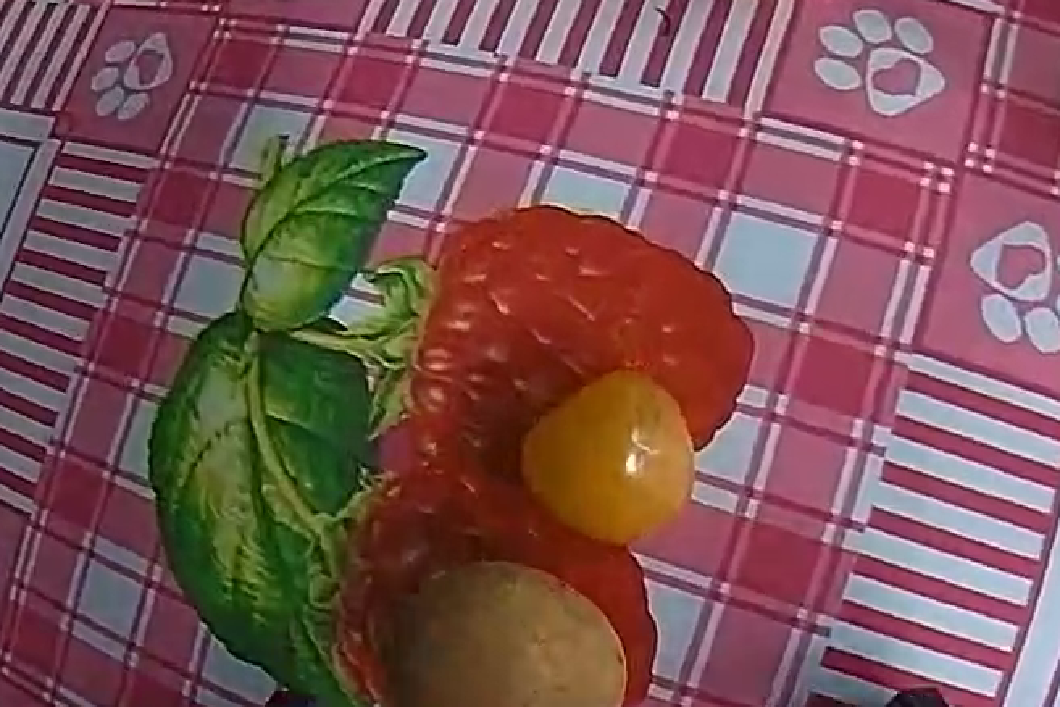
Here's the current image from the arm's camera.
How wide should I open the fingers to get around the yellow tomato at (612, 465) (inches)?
0.8 in
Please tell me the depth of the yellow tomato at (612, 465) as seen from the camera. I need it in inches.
4.6 in
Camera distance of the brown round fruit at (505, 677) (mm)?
110 mm
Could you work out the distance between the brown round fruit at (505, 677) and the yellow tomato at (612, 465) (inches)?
1.1 in
